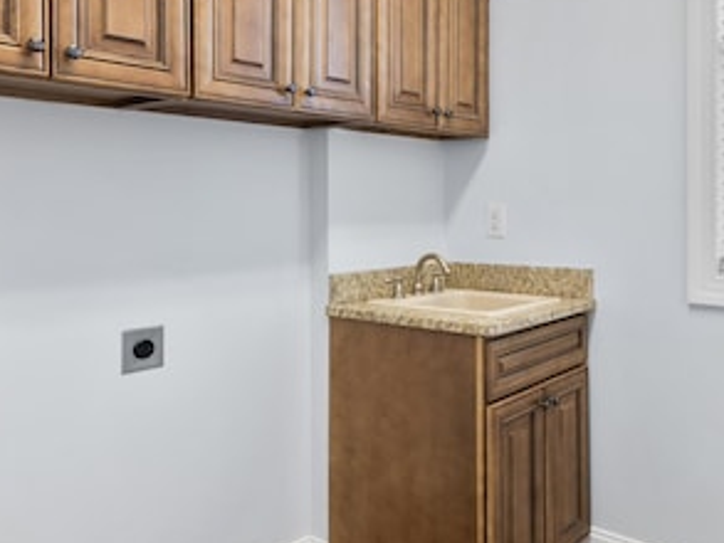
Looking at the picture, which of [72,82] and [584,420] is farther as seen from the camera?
[584,420]

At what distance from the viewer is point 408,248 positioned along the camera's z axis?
2783mm

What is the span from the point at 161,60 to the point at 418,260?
54.7 inches

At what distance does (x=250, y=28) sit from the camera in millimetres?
1864

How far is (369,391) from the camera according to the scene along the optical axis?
239 centimetres

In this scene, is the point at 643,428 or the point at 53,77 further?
the point at 643,428

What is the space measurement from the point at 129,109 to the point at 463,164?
132cm

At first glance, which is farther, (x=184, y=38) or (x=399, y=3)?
(x=399, y=3)

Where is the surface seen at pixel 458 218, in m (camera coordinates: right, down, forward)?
(0.40, -0.22, 2.90)

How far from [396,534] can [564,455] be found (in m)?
0.60

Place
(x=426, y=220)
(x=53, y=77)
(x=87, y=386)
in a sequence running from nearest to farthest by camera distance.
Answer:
1. (x=53, y=77)
2. (x=87, y=386)
3. (x=426, y=220)

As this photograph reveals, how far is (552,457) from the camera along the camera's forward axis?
233cm

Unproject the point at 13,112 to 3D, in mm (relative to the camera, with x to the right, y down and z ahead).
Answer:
(-828, -392, 1839)

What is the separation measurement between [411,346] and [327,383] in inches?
17.1

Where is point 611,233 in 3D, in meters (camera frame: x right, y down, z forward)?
(0.88, -0.13, 2.43)

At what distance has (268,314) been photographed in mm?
2454

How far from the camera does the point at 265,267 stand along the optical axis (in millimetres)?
2438

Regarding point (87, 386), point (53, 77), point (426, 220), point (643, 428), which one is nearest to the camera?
point (53, 77)

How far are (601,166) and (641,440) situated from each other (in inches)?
37.4

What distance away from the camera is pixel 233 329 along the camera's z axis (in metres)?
2.36

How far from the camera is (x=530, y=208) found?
265 cm

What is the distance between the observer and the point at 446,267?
2.89m

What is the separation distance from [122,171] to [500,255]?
140cm
